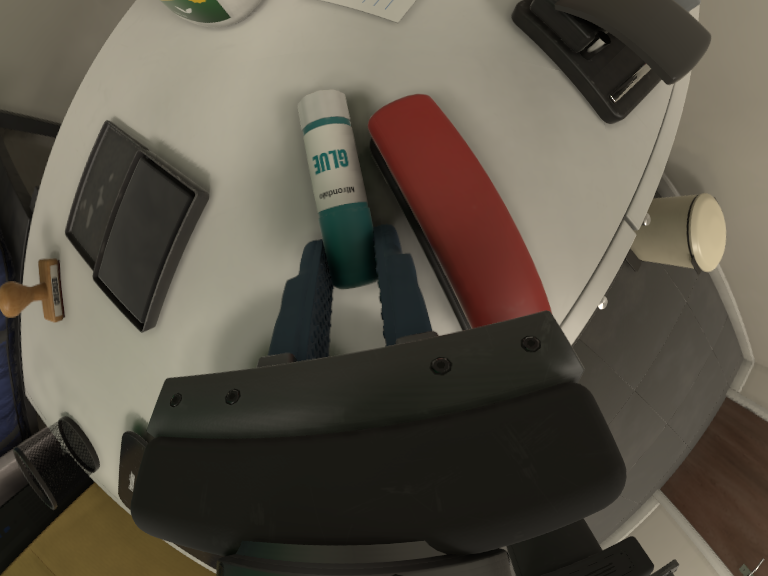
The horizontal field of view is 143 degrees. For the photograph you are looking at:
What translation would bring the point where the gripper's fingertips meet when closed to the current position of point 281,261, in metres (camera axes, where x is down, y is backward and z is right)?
(0.004, -0.020, -0.045)

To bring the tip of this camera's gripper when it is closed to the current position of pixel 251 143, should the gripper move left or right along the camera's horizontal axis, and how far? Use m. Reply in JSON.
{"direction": "left", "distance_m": 0.065}

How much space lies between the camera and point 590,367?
3.323ft

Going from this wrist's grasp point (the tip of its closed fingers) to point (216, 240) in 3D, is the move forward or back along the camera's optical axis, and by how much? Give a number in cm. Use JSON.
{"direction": "forward", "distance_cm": 1.9}

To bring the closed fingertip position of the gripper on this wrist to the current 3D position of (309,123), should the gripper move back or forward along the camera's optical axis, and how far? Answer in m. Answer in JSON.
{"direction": "back", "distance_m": 0.026}

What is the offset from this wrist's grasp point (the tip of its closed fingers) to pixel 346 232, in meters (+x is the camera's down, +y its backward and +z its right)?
(-0.005, 0.020, -0.001)

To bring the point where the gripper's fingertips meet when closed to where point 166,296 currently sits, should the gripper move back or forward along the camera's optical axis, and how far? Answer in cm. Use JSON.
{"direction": "forward", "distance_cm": 2.7}

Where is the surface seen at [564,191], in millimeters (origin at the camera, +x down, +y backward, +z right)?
(-59, -160, 111)

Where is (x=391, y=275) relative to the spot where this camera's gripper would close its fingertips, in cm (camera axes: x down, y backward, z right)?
(1.5, 4.1, 1.8)

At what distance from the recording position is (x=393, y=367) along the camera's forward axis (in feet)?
0.214

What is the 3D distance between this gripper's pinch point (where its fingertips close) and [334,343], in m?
0.061

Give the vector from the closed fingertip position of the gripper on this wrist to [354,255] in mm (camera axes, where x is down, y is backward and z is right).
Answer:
(5, 18, 3)

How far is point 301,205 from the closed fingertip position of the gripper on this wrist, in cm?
4.4

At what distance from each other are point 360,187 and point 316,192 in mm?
21

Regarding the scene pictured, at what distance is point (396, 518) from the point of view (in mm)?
40

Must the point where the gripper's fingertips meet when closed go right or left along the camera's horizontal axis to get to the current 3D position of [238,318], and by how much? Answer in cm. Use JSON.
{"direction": "left", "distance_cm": 7.7}

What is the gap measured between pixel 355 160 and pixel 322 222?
1.30 inches

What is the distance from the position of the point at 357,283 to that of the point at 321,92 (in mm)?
93

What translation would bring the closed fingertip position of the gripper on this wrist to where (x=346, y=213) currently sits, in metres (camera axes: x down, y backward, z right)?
(-0.013, 0.021, -0.001)

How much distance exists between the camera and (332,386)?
0.211 ft
